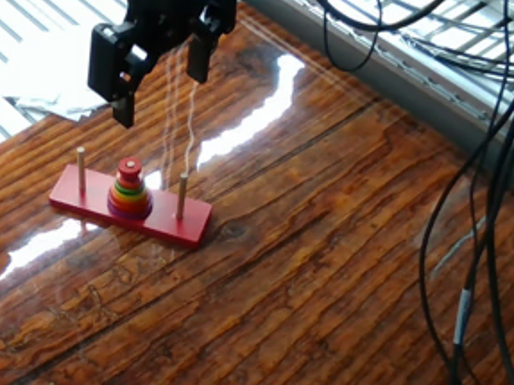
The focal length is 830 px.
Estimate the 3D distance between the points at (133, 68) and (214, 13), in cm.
11.1
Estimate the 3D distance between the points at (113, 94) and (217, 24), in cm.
12.8
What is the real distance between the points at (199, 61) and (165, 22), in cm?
9.3
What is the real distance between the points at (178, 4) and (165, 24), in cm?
3.4
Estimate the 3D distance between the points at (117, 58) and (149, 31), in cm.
3.6
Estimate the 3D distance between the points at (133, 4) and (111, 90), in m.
0.069
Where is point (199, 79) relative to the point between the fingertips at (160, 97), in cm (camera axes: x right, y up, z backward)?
3.7, 1.9, -1.4
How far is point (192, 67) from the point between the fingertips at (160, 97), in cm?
4.4
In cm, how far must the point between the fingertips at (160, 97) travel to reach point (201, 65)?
4.7
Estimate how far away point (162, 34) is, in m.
0.660
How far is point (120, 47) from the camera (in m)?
0.642
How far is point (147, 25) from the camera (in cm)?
65.1
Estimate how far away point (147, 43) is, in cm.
66.6
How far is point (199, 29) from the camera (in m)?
0.690
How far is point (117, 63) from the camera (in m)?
0.651
